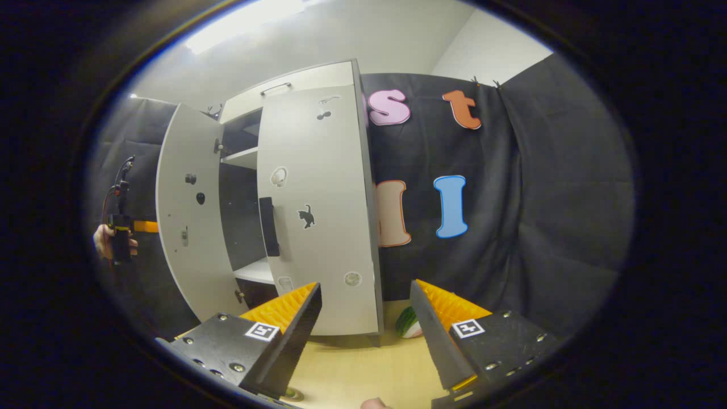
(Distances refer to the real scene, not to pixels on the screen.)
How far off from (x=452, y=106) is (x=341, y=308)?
1097 mm

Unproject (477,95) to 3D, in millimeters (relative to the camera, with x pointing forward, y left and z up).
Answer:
(697, -655, 743)

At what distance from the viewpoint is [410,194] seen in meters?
0.785

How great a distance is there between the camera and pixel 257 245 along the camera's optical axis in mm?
656

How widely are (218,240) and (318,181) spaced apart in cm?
39.2

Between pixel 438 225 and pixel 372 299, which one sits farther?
pixel 438 225

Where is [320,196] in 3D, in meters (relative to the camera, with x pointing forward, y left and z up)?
(0.423, 0.104, 0.034)

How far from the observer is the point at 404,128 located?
2.476 feet

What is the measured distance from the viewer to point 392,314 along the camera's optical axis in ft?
2.323

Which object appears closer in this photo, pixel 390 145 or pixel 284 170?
pixel 284 170

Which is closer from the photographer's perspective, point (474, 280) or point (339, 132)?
point (339, 132)

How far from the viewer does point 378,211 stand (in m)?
0.801

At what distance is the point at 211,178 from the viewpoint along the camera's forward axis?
411 millimetres

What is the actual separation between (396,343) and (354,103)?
90.5 cm

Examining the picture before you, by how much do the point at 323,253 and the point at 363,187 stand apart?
0.676 feet

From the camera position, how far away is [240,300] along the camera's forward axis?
0.447m

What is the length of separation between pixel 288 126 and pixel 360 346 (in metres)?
0.809

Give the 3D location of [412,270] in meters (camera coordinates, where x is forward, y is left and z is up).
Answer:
(0.820, -0.232, -0.341)

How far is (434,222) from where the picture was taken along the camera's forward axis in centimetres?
79.0

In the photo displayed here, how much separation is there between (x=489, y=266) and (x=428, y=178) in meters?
0.654

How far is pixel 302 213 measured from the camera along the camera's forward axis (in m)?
0.424
